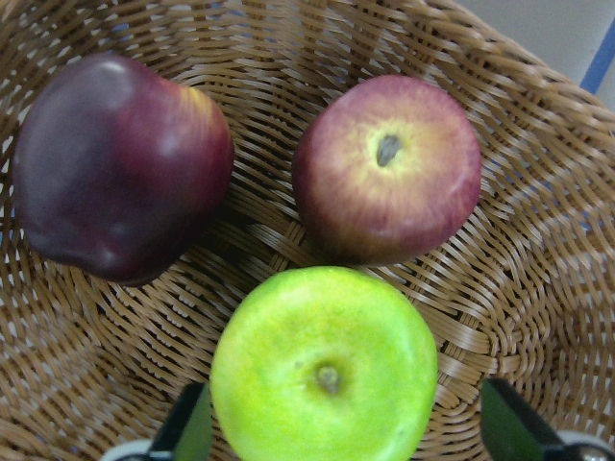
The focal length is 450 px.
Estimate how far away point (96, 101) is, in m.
0.149
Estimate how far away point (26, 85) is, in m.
0.189
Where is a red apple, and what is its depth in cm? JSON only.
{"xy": [387, 158], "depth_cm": 15.4}
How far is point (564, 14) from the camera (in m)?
0.244
